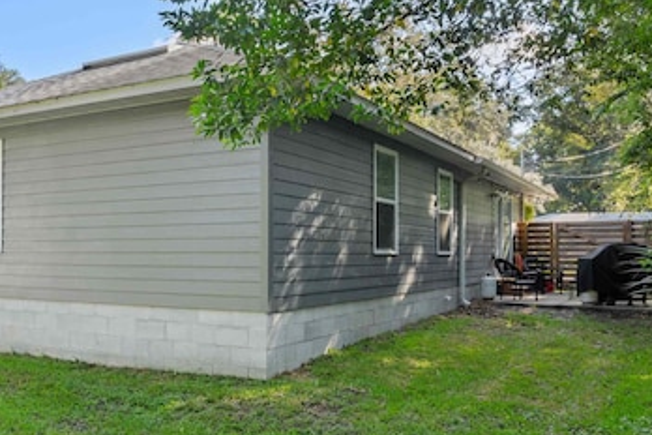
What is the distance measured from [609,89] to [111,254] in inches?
555

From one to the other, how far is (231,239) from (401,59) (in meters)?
2.68

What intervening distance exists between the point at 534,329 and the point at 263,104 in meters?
6.89

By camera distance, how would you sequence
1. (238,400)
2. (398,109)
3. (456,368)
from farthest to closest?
(456,368), (238,400), (398,109)

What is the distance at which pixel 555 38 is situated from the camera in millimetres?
4283

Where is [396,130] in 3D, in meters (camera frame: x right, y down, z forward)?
(0.44, -0.57, 4.05)

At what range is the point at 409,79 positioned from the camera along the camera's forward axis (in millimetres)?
4488

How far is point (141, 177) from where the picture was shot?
627cm

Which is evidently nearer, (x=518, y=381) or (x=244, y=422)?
(x=244, y=422)

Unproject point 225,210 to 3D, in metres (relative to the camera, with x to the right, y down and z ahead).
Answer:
(-1.02, -0.06, 5.88)

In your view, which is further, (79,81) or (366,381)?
(79,81)

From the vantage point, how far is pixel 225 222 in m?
5.88

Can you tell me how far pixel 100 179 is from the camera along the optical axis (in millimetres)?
6499

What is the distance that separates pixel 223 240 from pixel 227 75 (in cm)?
287

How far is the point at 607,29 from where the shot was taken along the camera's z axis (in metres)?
5.78

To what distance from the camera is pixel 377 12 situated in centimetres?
324

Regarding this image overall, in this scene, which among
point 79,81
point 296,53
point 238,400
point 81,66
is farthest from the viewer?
point 81,66

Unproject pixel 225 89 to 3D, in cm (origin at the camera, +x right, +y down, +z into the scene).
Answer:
(-54, -68, 314)

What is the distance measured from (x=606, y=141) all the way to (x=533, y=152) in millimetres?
5281

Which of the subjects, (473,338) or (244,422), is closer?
(244,422)

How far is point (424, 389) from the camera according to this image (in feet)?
18.2

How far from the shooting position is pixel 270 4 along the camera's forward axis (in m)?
2.99

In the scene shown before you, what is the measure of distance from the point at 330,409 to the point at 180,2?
335 centimetres
